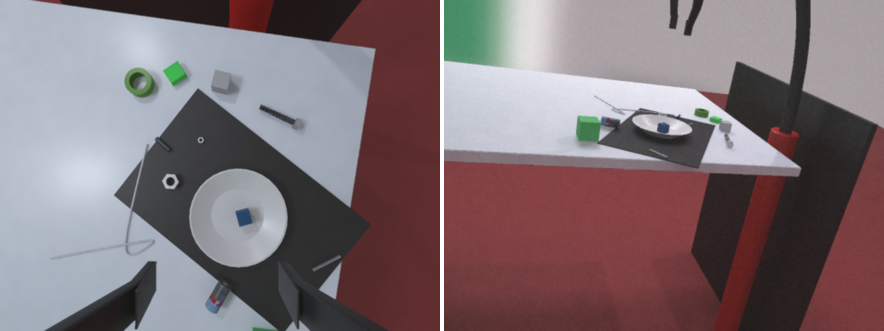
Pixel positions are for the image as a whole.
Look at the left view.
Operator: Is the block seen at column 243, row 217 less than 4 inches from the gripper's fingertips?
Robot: no
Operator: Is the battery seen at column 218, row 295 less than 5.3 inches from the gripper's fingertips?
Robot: no
